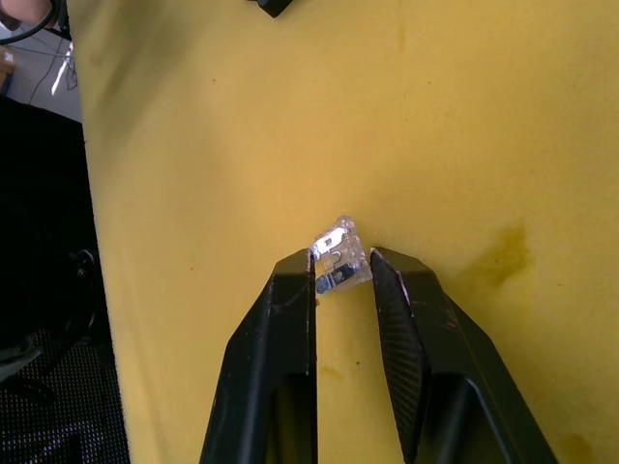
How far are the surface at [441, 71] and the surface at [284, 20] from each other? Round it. distance from the surface at [441, 71] to the surface at [284, 20] is roughly 3 in
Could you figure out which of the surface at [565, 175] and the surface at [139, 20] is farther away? Given the surface at [565, 175] and the surface at [139, 20], the farther one from the lens is the surface at [139, 20].
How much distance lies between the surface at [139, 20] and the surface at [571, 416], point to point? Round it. The distance separating the surface at [139, 20] and the surface at [571, 416] is roughly 12 in.
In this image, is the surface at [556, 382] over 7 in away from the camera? No.
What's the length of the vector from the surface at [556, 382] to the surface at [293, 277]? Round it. distance from the surface at [556, 382] to the surface at [293, 277] is roughly 2 in
